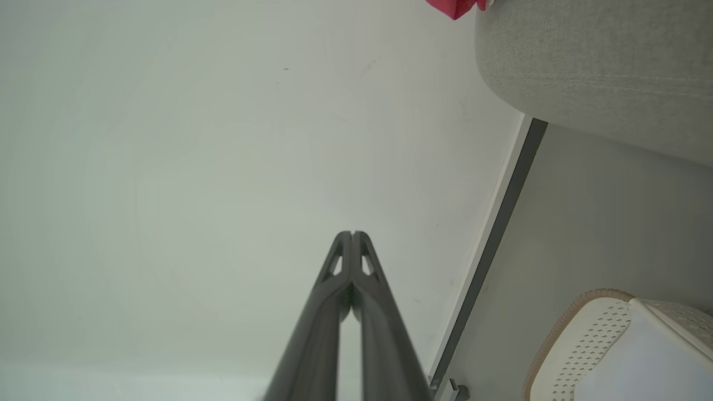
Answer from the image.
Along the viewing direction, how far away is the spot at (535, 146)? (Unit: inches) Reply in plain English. The estimated depth of the spot at (535, 146) from the camera is 25.1 in.
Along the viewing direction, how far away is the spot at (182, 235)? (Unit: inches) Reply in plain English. The estimated depth of the spot at (182, 235) from the camera is 27.4 in.
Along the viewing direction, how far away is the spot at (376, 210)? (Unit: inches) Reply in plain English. The estimated depth of the spot at (376, 210) from the camera is 27.7 in.
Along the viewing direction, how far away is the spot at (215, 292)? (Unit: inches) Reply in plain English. The estimated depth of the spot at (215, 292) from the camera is 31.4 in.
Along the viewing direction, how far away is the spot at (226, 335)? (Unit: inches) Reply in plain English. The estimated depth of the spot at (226, 335) from the camera is 35.0 in.
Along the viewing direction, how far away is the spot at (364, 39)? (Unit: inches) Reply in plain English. The estimated depth of the spot at (364, 39) from the camera is 20.5 in.
